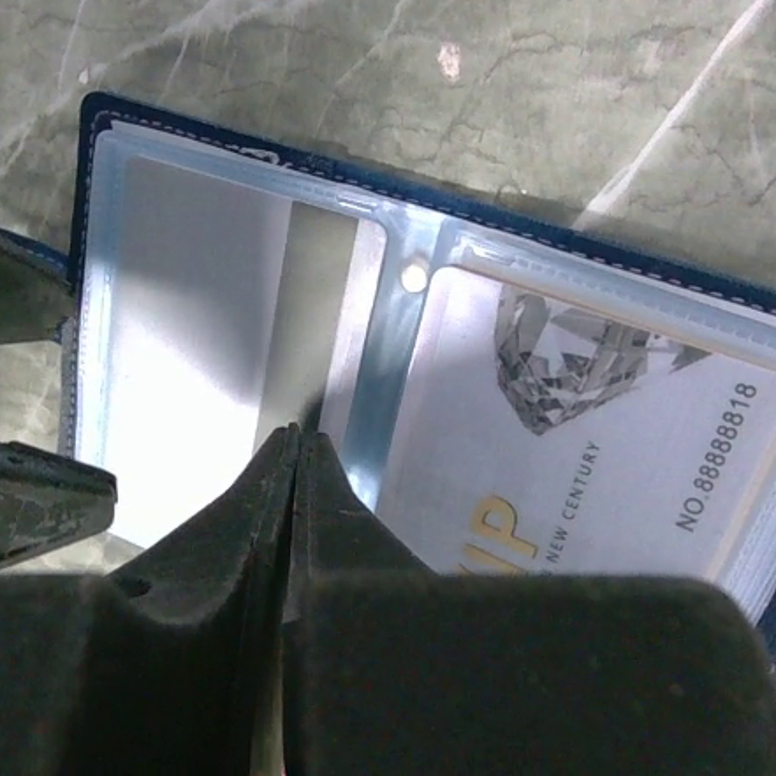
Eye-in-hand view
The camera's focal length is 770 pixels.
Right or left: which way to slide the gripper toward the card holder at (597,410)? right
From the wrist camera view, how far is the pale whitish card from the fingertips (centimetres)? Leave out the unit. 5.5
